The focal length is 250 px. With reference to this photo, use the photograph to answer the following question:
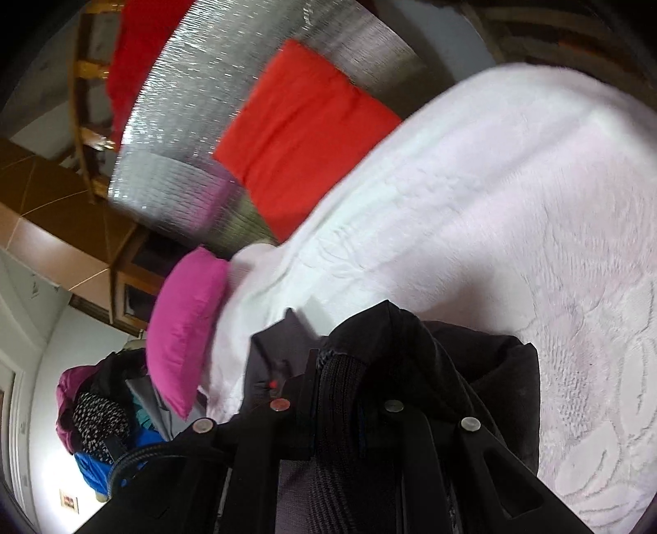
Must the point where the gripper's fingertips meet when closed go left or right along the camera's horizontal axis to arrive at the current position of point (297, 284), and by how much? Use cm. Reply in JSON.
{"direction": "left", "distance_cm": 5.8}

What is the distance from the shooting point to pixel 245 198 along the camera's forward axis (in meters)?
0.776

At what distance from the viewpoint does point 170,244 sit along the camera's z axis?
2.771 ft

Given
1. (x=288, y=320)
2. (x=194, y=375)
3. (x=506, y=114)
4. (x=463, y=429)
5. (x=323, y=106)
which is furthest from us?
(x=194, y=375)

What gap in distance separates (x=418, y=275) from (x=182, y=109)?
0.732 meters

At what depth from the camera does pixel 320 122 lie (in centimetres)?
42.8

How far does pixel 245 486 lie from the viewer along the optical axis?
1.79 inches

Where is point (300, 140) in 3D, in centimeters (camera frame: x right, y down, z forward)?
(-6.6, -30.8, 45.9)

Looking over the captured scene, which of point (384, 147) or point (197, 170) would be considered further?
point (197, 170)

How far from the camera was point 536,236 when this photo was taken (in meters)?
0.140

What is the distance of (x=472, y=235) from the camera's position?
188 millimetres

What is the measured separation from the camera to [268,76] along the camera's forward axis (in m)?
0.425

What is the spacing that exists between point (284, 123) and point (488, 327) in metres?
0.538

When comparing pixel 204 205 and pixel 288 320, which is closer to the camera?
pixel 288 320

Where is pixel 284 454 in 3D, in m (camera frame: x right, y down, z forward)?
(-0.015, 0.054, 0.068)

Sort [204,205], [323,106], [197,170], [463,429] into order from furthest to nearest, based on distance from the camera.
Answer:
[204,205]
[197,170]
[323,106]
[463,429]

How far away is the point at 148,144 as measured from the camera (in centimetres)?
51.9

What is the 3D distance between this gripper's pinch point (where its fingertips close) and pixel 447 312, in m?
0.108

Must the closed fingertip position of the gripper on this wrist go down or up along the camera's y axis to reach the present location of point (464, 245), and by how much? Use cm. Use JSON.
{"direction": "up", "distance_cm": 7.3}

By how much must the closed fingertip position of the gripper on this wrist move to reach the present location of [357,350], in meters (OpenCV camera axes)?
(0.010, -0.010, -0.025)

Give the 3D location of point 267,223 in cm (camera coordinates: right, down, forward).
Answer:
(-15.7, -15.8, 58.4)

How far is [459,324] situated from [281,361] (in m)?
0.233

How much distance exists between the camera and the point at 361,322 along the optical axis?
4.63 inches

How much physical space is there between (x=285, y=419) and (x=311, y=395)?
0.049 ft

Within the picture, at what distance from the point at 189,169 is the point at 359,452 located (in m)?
0.846

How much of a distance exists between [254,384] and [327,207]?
0.310m
